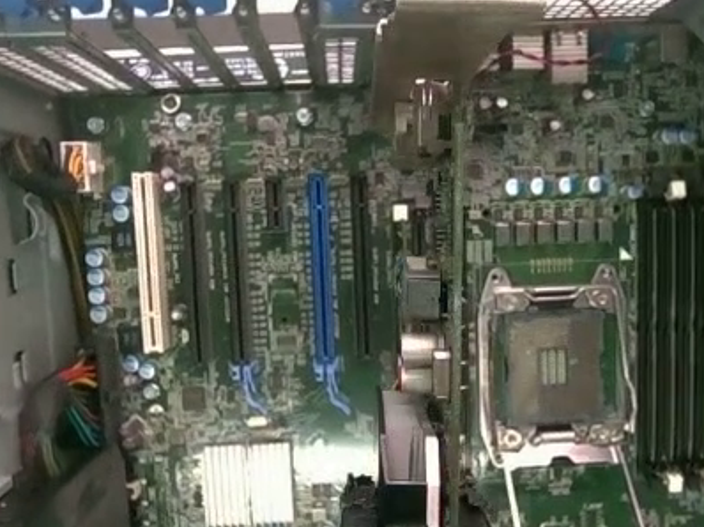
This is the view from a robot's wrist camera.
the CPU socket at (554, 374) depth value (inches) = 14
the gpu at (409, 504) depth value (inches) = 5
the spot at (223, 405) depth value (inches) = 14
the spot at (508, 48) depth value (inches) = 13
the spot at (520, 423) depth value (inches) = 14
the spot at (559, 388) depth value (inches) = 14
